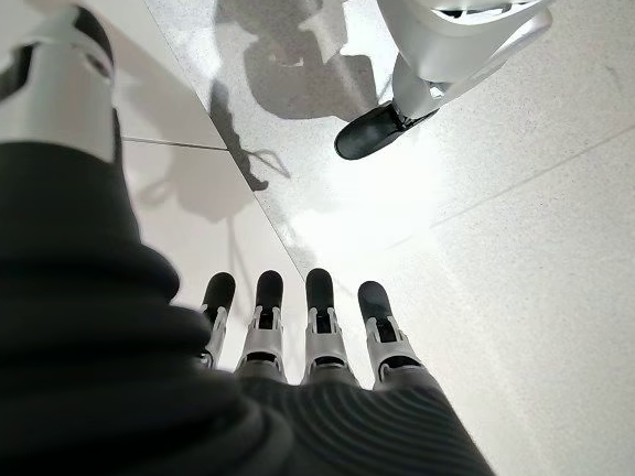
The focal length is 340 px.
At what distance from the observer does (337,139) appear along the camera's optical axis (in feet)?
2.024

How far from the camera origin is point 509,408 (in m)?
0.712

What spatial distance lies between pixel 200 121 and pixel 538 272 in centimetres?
63.9

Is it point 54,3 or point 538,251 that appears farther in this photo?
point 538,251

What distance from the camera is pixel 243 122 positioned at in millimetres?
613

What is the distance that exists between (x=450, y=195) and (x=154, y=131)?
0.520 meters

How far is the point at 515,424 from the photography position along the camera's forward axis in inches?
28.19

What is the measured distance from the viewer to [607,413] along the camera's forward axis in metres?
0.724

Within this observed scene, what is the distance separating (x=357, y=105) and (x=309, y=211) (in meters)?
0.209

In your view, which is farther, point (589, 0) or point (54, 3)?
point (589, 0)

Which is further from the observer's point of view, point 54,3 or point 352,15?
point 352,15

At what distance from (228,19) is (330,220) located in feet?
1.326

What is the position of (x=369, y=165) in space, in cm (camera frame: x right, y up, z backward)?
(9.4, 13.3, -63.6)

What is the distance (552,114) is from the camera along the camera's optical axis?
63.1 cm

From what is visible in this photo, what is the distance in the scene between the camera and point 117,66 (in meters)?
0.292

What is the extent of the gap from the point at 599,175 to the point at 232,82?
660 millimetres

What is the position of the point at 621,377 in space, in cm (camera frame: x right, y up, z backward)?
(54.5, -24.9, -72.0)

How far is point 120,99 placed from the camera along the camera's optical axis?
10.67 inches

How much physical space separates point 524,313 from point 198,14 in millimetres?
795

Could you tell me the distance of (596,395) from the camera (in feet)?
2.361

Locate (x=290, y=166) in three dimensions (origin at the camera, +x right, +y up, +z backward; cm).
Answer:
(-5.1, 13.3, -63.1)
